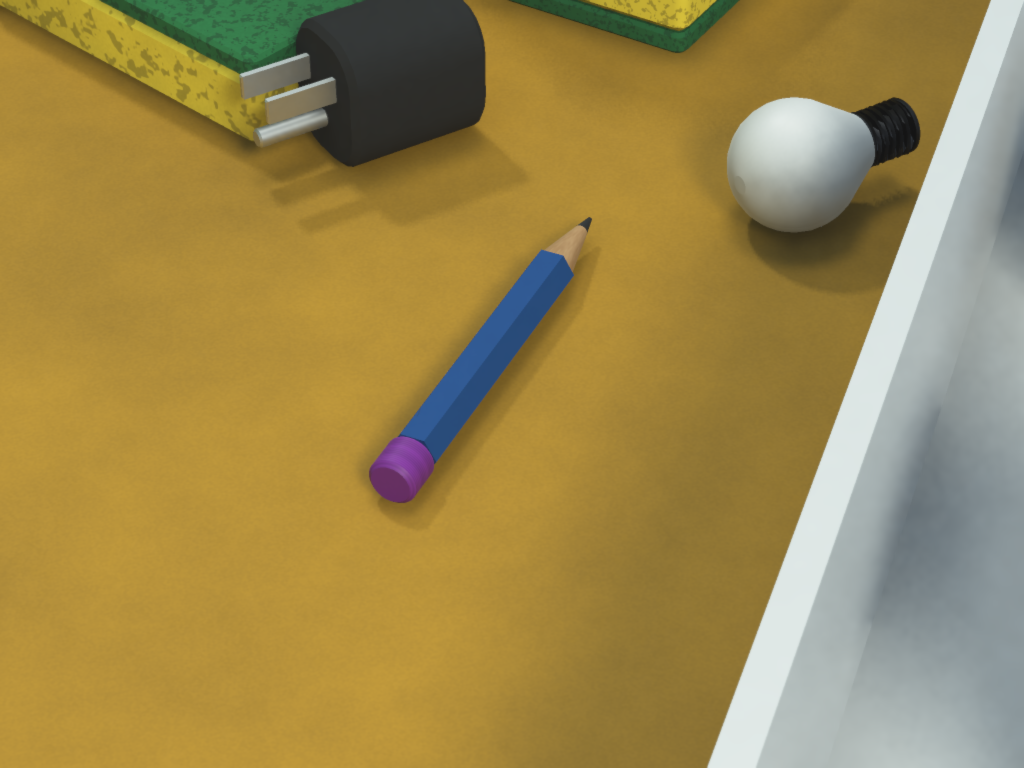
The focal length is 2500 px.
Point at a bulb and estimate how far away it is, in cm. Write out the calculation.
Pixel: (812, 158)
Opposite edges: (823, 104), (823, 224)
Size in pixels = 224 - 104 = 120 px
Real size: about 2.7 cm
Depth = focal length * real size / size in pixels = 2500 * 2.7 / 120 = 56.2 cm
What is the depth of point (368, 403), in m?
0.54
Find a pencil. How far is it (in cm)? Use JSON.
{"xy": [475, 371], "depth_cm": 52.7}
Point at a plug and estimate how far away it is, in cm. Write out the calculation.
Pixel: (376, 78)
Opposite edges: (266, 112), (483, 44)
Size in pixels = sqrt((483 - 266)^2 + (112 - 44)^2) = 227 px
Real size: about 5.5 cm
Depth = focal length * real size / size in pixels = 2500 * 5.5 / 227 = 60.6 cm
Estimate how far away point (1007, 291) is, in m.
0.56
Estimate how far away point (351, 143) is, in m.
0.59
